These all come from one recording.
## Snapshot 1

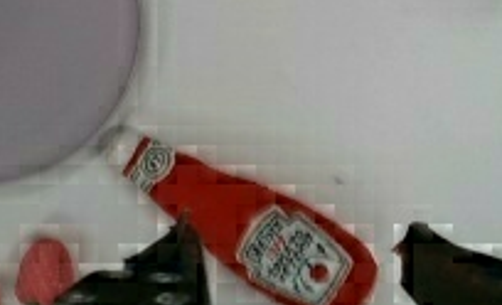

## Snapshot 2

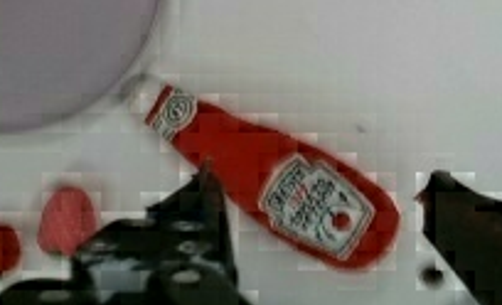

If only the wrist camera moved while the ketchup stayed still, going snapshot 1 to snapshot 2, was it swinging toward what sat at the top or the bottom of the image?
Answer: The bottom.
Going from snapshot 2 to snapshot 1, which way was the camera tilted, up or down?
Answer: Up.
